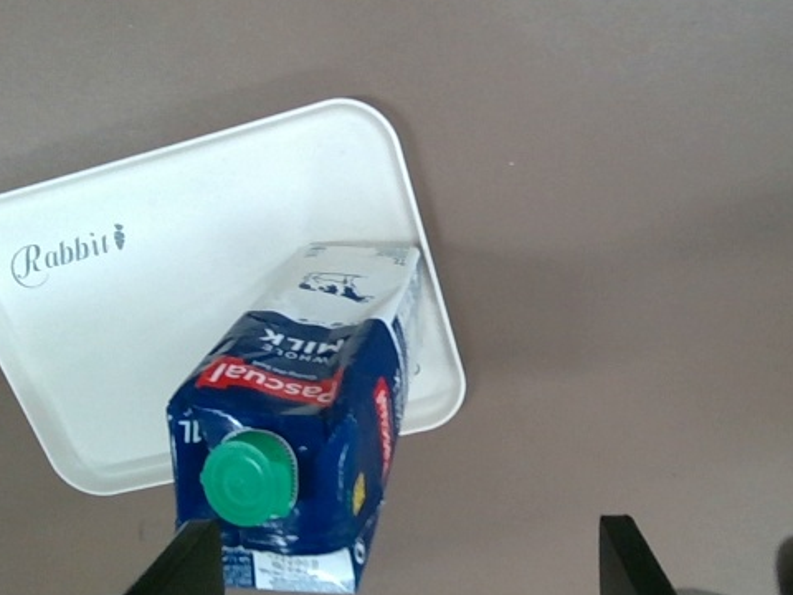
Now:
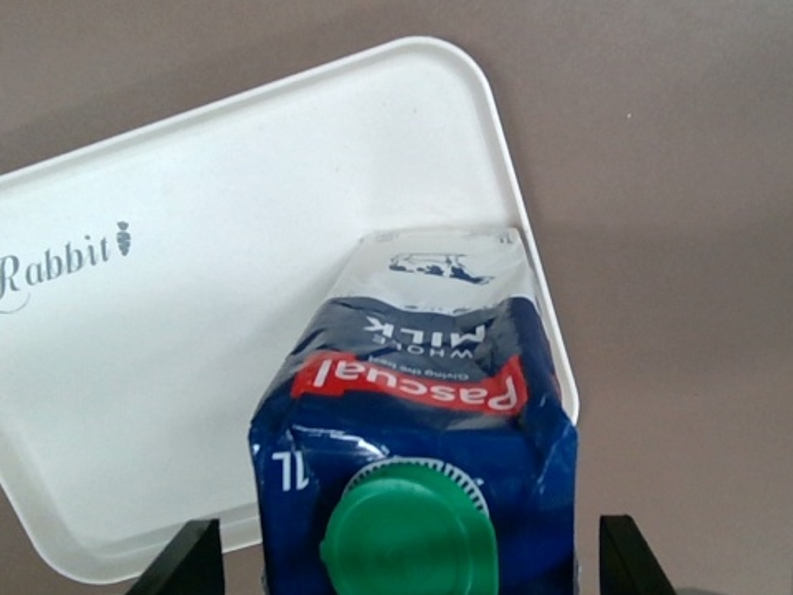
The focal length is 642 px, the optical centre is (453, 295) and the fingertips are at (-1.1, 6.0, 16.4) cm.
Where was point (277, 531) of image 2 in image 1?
[182, 465]
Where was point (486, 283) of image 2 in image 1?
[366, 301]
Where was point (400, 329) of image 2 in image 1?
[287, 338]
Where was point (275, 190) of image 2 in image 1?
[234, 207]
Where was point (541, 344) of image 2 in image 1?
[371, 357]
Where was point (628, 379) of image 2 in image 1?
[508, 368]
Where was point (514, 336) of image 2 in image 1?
[351, 352]
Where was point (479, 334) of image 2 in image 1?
[338, 346]
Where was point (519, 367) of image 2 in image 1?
[342, 376]
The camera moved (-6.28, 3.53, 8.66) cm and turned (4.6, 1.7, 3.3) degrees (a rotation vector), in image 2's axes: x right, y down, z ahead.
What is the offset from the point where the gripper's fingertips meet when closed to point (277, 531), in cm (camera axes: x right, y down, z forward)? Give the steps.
Match in image 1: (182, 465)
Lens distortion: small
With the camera's turn undone = (182, 465) rotated by (-4.6, -1.7, -3.3) degrees = (164, 541)
Disparity in x = 164 - 277 = -113 px
Pixels from centre = 164 - 453 = -289 px
Depth = (focal length * move right - pixels from centre * move ahead) / disparity = (642 * (-6.28) - (-289) * 8.66) / (-113) = (-4031.76 - (-2502.74)) / (-113) = -1529.02 / (-113) = 13.5 cm
Right of the camera = (x - centre x) * depth / focal length = (277 - 453) * 13.5 / 642 = -3.7 cm
Down from the camera = (y - centre y) * depth / focal length = (531 - 295) * 13.5 / 642 = 5.0 cm
Offset = (right, down, depth) - fingertips = (-3.7, 5.0, 13.5) - (-1.1, 6.0, 16.4) = (-2.6, -1.0, -2.9) cm
Is that point where the fingertips would close? maybe
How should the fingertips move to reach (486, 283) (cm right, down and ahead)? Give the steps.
Match in image 1: (366, 301)
Lens distortion: small
With the camera's turn undone = (366, 301) rotated by (-4.6, -1.7, -3.3) degrees = (348, 358)
Disparity in x = 348 - 486 = -138 px
Pixels from centre = 348 - 453 = -105 px
Depth = (focal length * move right - pixels from centre * move ahead) / disparity = (642 * (-6.28) - (-105) * 8.66) / (-138) = (-4031.76 - (-909.3)) / (-138) = -3122.46 / (-138) = 22.6 cm
Right of the camera = (x - centre x) * depth / focal length = (486 - 453) * 22.6 / 642 = 1.2 cm
Down from the camera = (y - centre y) * depth / focal length = (283 - 295) * 22.6 / 642 = -0.4 cm
Offset = (right, down, depth) - fingertips = (1.2, -0.4, 22.6) - (-1.1, 6.0, 16.4) = (2.3, -6.4, 6.2) cm
Is that point where the fingertips would close? no
